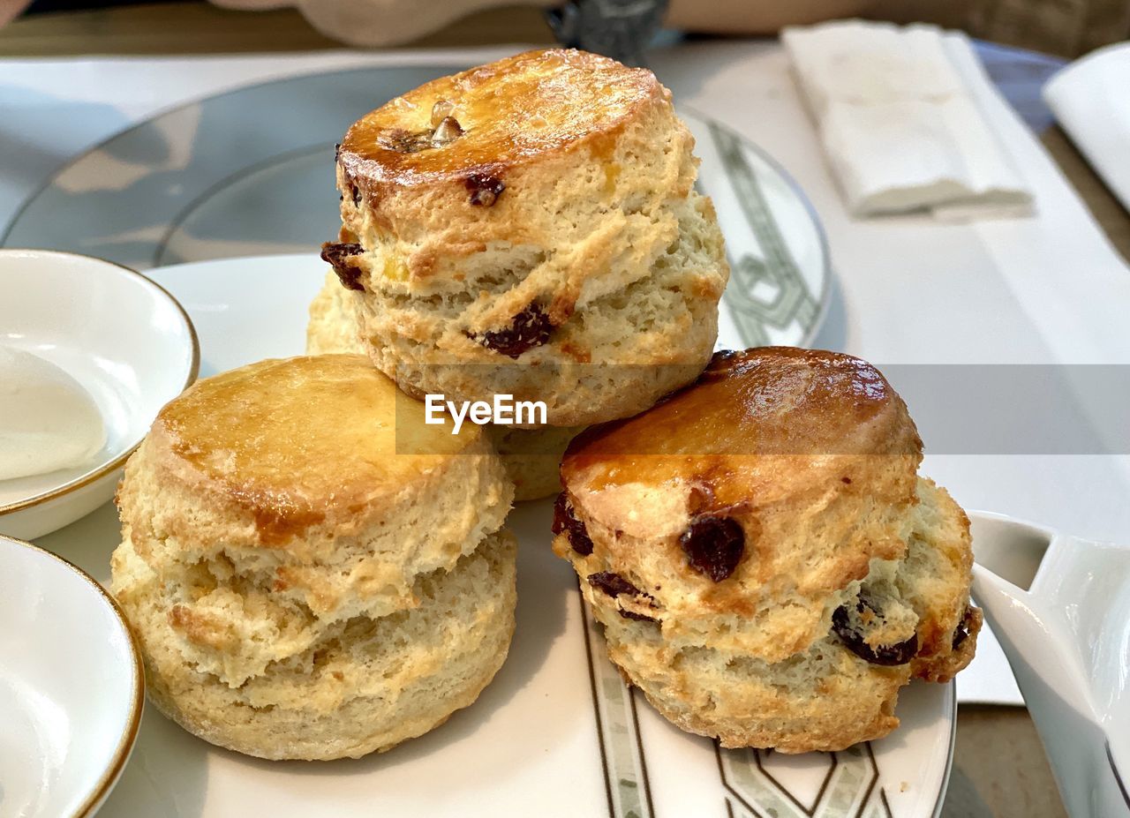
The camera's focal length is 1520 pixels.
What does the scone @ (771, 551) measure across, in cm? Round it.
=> 6 cm.
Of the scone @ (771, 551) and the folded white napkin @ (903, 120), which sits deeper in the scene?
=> The folded white napkin.
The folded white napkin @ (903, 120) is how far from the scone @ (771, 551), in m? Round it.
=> 0.26 m.
